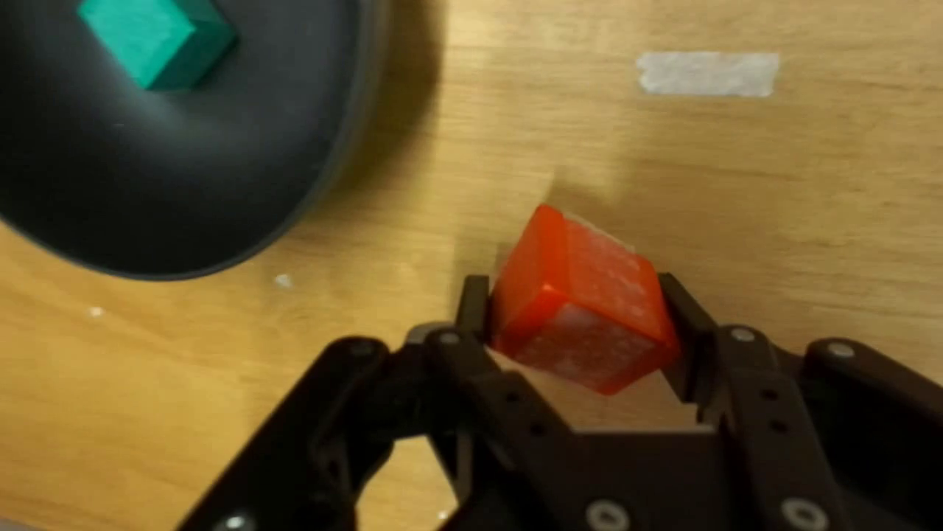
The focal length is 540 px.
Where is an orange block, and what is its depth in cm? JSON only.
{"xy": [586, 299], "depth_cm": 13.0}
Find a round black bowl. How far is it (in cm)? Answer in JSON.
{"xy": [185, 184], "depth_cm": 20.9}
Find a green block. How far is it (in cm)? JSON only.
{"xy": [152, 41], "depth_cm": 18.1}
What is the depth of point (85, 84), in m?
0.209
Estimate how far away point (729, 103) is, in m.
0.176
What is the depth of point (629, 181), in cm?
19.1
